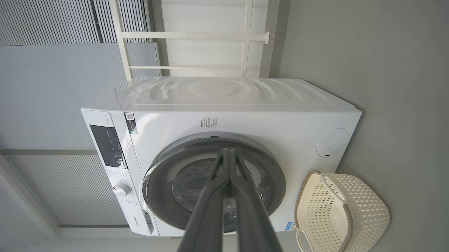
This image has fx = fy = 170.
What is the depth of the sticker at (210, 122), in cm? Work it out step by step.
True size: about 4.7 cm
Edges: (200, 122), (217, 122)
Apparent size = 217 - 200 = 17 px
Depth = focal length * true size / apparent size = 170 * 4.7 / 17 = 47.0 cm
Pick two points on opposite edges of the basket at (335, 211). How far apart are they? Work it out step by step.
True size: about 29.8 cm
Edges: (294, 211), (388, 211)
Apparent size = 388 - 294 = 94 px
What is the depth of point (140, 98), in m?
0.51
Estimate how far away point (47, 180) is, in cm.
161.4
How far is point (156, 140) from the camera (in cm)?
48.6
